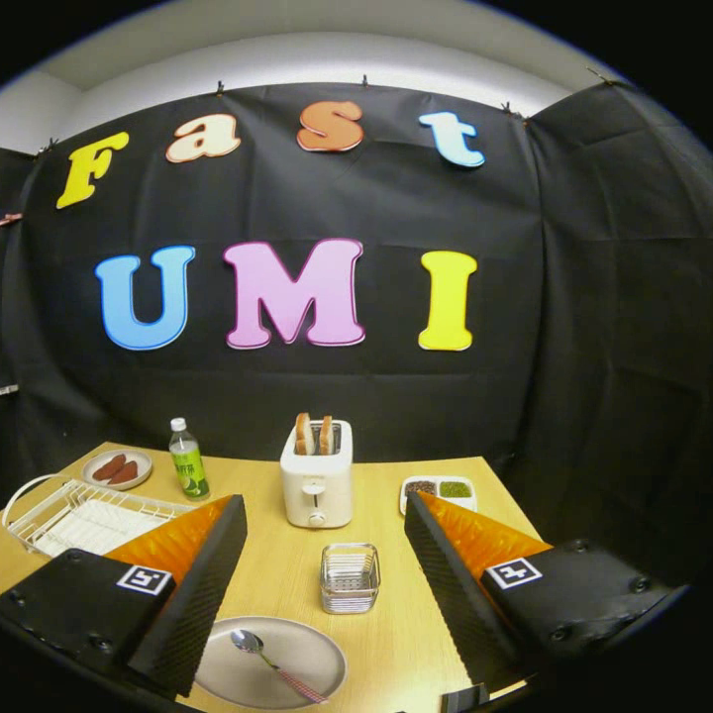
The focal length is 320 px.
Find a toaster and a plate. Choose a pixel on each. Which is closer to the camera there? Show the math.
Toaster: at (316, 473), depth ≈ 49.7 cm
Plate: at (105, 457), depth ≈ 72.5 cm
Comparison: 49.7 < 72.5
Closer: toaster
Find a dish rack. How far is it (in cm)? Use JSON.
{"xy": [87, 518], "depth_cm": 46.1}
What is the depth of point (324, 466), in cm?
50.4
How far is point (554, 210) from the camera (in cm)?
71.1
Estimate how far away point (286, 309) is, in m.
0.79
